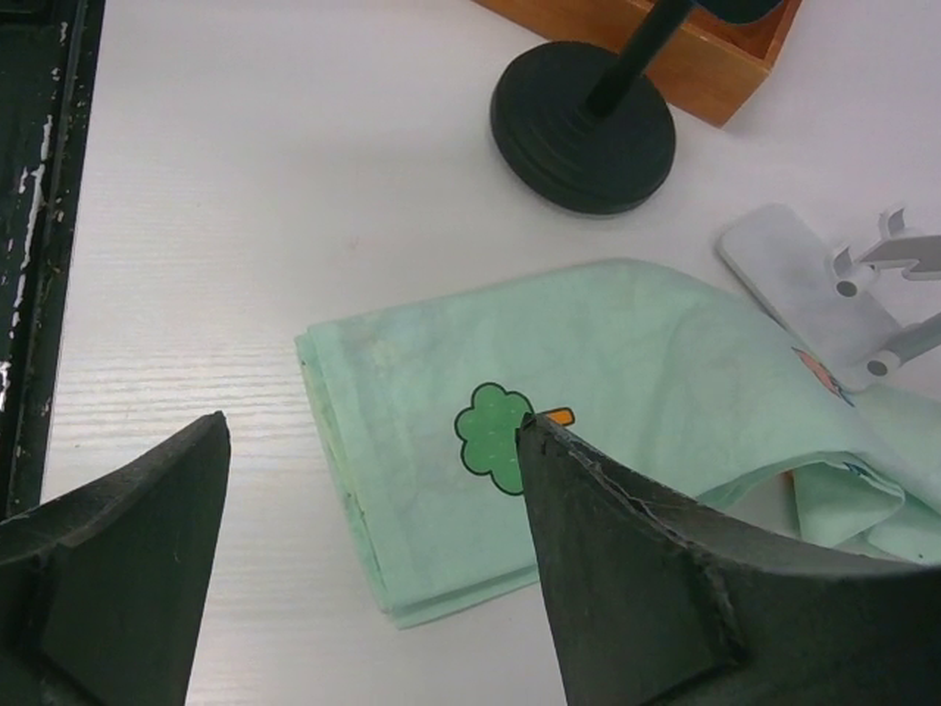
The lateral shift required before the jaws line up with the white folding stand located at (810, 283) is 24.6 centimetres to the right.
The forward offset of the white folding stand located at (810, 283) from the gripper's fingertips along the gripper's pointing direction is 17.7 centimetres.
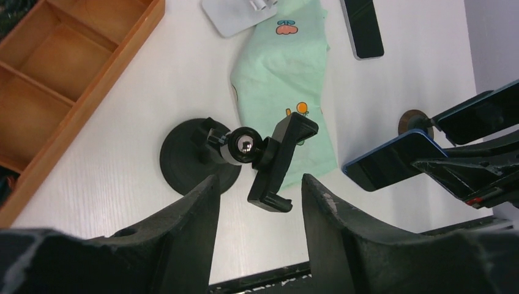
The lateral shift required before the jaws line up with the phone located at (382, 168) is 19.1 centimetres to the right.
The forward offset of the phone located at (382, 168) from the gripper's fingertips along the gripper's pointing direction is 15.7 centimetres.
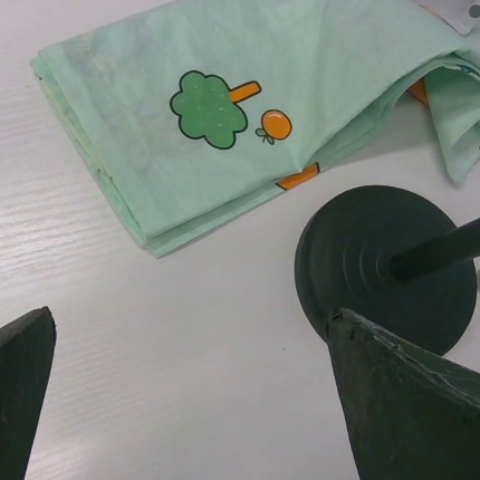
The lateral shift required before the jaws line up with the soft mint cloth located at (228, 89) is 2.2 centimetres to the right.
The forward offset of the soft mint cloth from the gripper's fingertips along the gripper's pointing direction is 19.4 centimetres.
